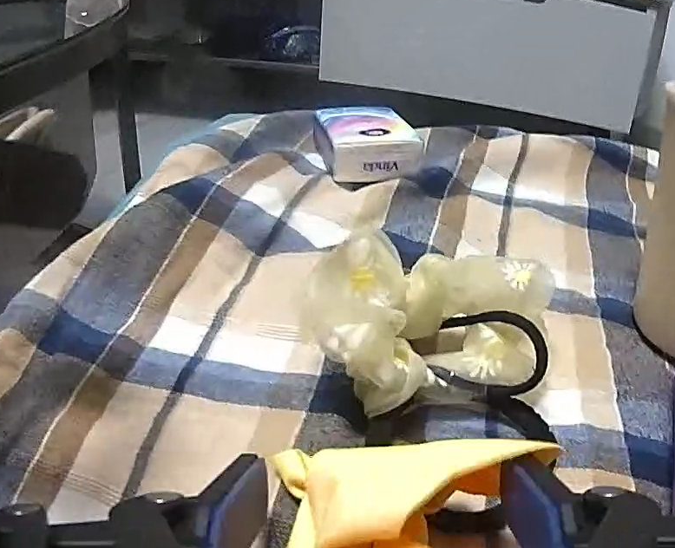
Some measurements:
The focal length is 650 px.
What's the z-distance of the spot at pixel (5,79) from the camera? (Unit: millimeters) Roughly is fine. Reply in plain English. Seen from the camera, the spot at pixel (5,79) lies at a depth of 382 mm.
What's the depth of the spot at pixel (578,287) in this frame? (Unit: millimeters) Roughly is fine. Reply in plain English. The distance from the camera to the spot at pixel (578,287) is 275 mm.
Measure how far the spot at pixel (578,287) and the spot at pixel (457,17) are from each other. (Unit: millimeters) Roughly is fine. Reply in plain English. The Euclidean distance from the spot at pixel (578,287) to the spot at pixel (457,17) measures 869 mm.
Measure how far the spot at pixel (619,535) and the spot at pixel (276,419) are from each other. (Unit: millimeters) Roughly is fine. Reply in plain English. Straight-line distance, the spot at pixel (619,535) to the spot at pixel (276,419): 138 mm.
